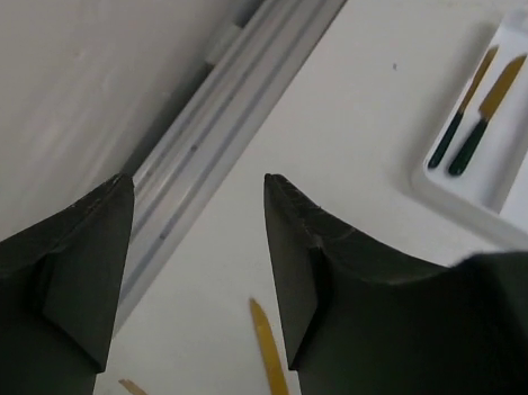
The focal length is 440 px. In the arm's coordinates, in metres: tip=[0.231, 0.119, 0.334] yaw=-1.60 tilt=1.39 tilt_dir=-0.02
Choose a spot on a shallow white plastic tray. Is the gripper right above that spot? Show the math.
Shallow white plastic tray: pixel (510, 195)
Going straight down, the gripper lands at: (230, 307)
Offset right in the image ≈ 0.291 m
Offset up in the image ≈ 0.100 m
Image right, in the arm's axes = (cos(yaw), sin(yaw)) = (cos(-1.60), sin(-1.60)) = (-0.029, -1.000)
Image up, in the arm's axes = (-sin(yaw), cos(yaw)) = (1.000, -0.029)
Move = offset right * image right + offset up * image up = 0.291 * (-0.029, -1.000) + 0.100 * (1.000, -0.029) = (0.092, -0.294) m
Goal = tip + move = (0.231, 0.119) + (0.092, -0.294) = (0.323, -0.175) m
Length of the move = sqrt(0.092^2 + (-0.294)^2) = 0.308 m
Lined up (within 0.02 m)? 0.308 >= 0.02, so no
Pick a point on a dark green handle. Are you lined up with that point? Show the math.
Dark green handle: pixel (471, 144)
Going straight down, the gripper lands at: (230, 307)
Offset right in the image ≈ 0.269 m
Offset up in the image ≈ 0.160 m
Image right, in the arm's axes = (cos(yaw), sin(yaw)) = (cos(-1.60), sin(-1.60)) = (-0.029, -1.000)
Image up, in the arm's axes = (-sin(yaw), cos(yaw)) = (1.000, -0.029)
Move = offset right * image right + offset up * image up = 0.269 * (-0.029, -1.000) + 0.160 * (1.000, -0.029) = (0.152, -0.274) m
Goal = tip + move = (0.231, 0.119) + (0.152, -0.274) = (0.383, -0.155) m
Length of the move = sqrt(0.152^2 + (-0.274)^2) = 0.313 m
Lined up (within 0.02 m)? 0.313 >= 0.02, so no
